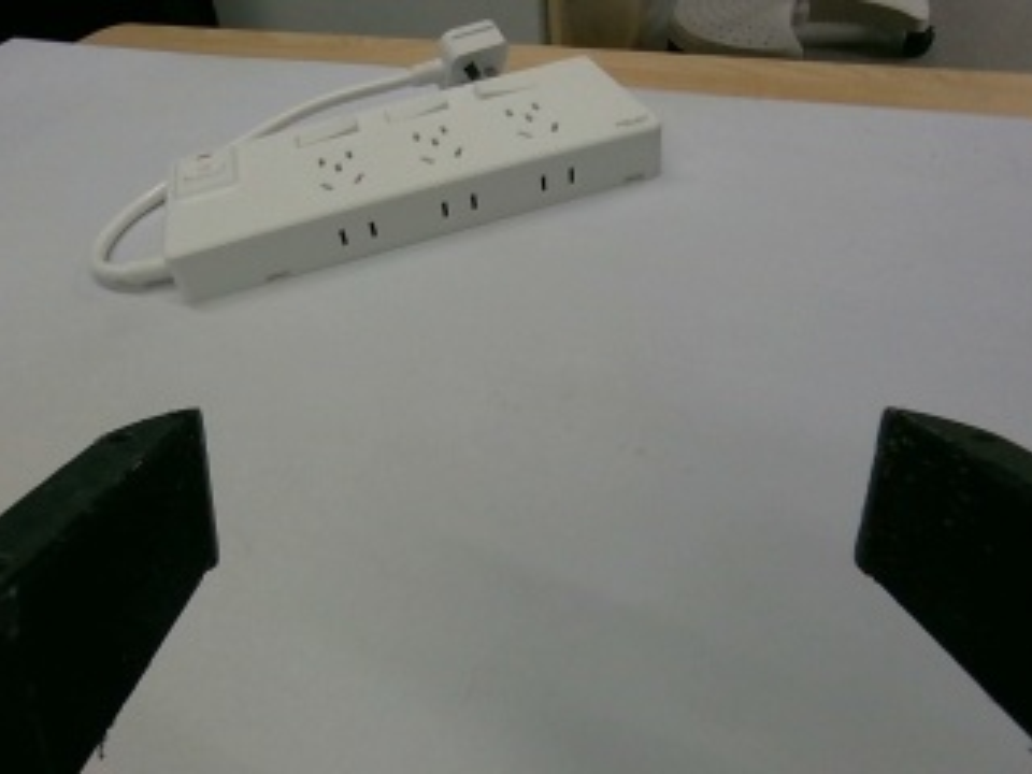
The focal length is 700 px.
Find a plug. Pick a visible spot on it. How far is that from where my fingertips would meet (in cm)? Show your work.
Where the fingertips would meet: at (525, 427), depth ~ 11.2 cm
Plug: at (472, 46), depth ~ 36.2 cm
Ahead = object depth - fingertip depth = 36.2 - 11.2 = 25.0 cm
Right of the fingertips ~ -0.7 cm
Down from the fingertips ~ -18.2 cm
Straight-line distance = sqrt(ahead**2 + right**2 + down**2) = sqrt(25.0**2 + (-0.7)**2 + (-18.2)**2) = 30.9 cm
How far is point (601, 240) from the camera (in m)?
0.28
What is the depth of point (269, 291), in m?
0.29
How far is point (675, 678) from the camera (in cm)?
16.2
